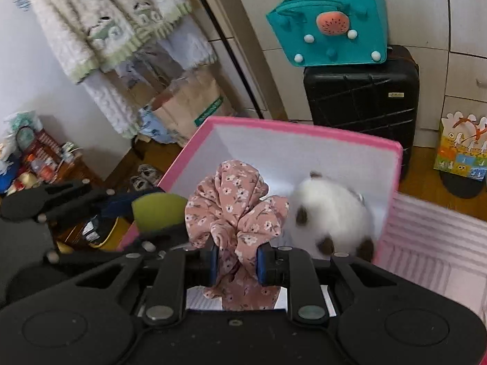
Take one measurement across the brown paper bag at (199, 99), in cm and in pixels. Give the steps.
Real span: about 31.6 cm
Edges: (161, 121), (220, 87)
Apparent span = sqrt((220 - 161)^2 + (121 - 87)^2) = 68 px
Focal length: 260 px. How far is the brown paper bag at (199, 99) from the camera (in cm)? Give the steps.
Distance = focal length * real span / apparent span = 260 * 31.6 / 68 = 120.8 cm
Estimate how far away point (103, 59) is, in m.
0.78
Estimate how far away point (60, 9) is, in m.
0.58
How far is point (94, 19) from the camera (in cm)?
67.6
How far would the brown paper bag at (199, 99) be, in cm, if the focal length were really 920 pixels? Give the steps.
Distance = focal length * real span / apparent span = 920 * 31.6 / 68 = 427.5 cm
